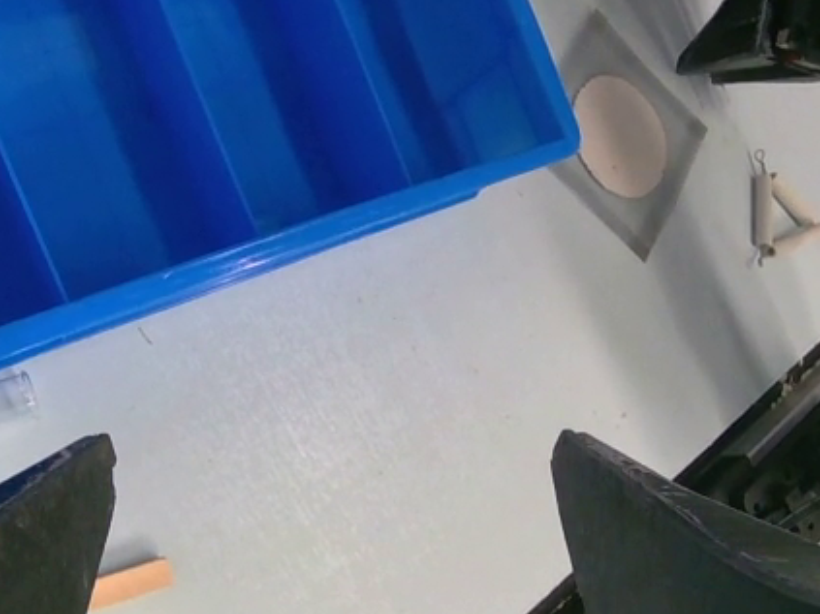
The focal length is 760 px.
- Would the wooden stick located at (126, 583) have to shift left in the image to move horizontally toward the white disc located at (623, 155)? Format: JSON
- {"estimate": "no"}
- If this photo were printed on thin paper and viewed from the back against a light, which side would the white disc located at (623, 155) be on, right or left? Format: JSON
- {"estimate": "left"}
- With a depth crop keeping only points closer than some threshold, which of the wooden stick located at (126, 583) or the white disc located at (623, 155) could be kept while the other is removed? Format: JSON
- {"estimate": "the wooden stick"}
- Would the white disc located at (623, 155) need a longer hook than the wooden stick located at (126, 583) to pull it in to the camera? Format: JSON
- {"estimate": "yes"}
